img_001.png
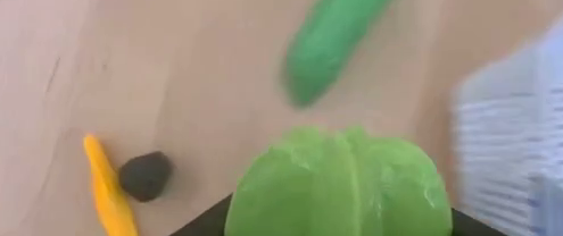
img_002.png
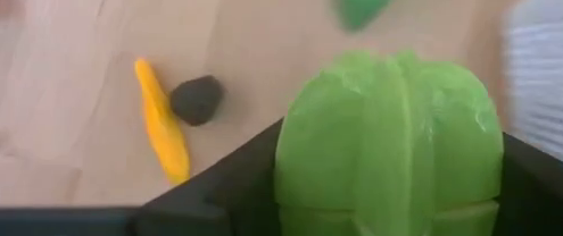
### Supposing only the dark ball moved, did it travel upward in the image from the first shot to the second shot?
Yes.

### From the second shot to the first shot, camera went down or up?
Up.

